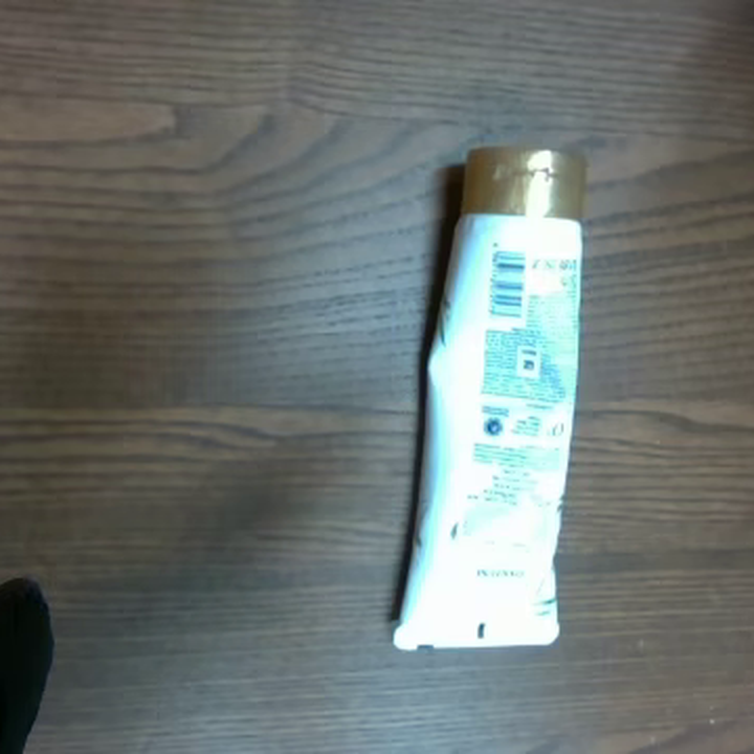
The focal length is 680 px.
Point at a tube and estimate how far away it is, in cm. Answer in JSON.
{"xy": [478, 604], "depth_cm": 28.6}
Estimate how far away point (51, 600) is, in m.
0.279
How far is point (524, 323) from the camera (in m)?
0.262
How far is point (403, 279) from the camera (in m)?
0.291
